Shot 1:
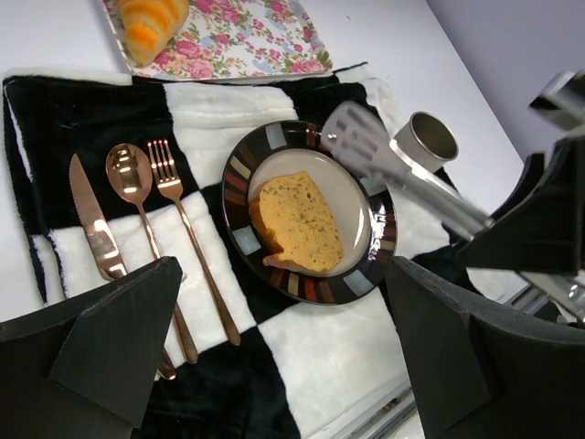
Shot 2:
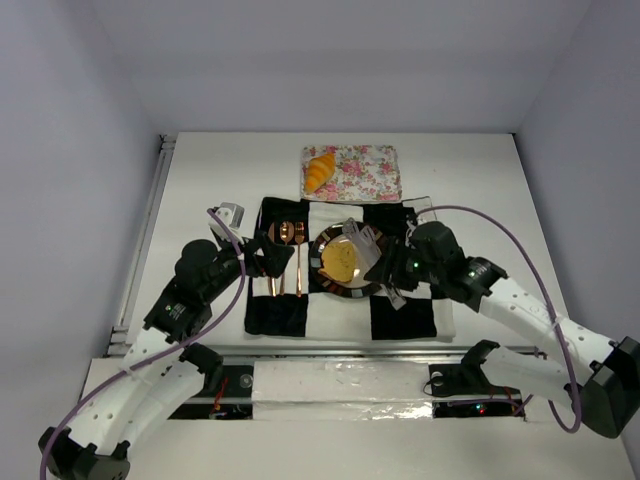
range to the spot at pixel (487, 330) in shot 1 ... 7.1 centimeters.
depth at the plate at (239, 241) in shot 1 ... 34.5 centimeters.
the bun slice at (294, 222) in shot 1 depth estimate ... 36.8 centimeters.
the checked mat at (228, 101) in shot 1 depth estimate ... 40.6 centimeters.
